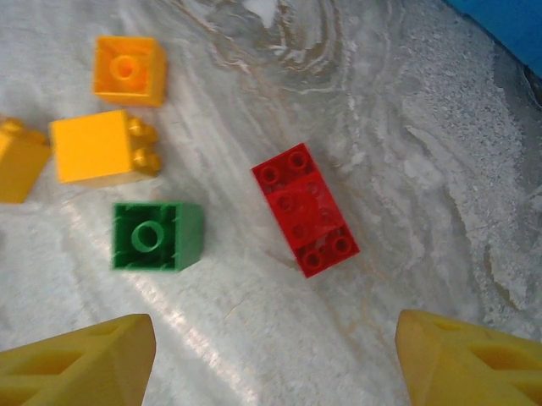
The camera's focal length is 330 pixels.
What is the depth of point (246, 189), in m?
0.190
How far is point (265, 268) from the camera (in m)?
0.188
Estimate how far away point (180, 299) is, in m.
0.190
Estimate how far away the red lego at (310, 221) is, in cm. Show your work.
True size ~ 6.2 cm
Edges: (277, 155), (332, 264)
Size in pixels = sqrt((332 - 277)**2 + (264 - 155)**2) = 122 px
Depth = focal length * true size / size in pixels = 330 * 6.2 / 122 = 16.8 cm
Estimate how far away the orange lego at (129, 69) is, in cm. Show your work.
True size ~ 3.5 cm
Edges: (127, 105), (132, 37)
Size in pixels = sqrt((132 - 127)**2 + (105 - 37)**2) = 68 px
Depth = focal length * true size / size in pixels = 330 * 3.5 / 68 = 17.0 cm
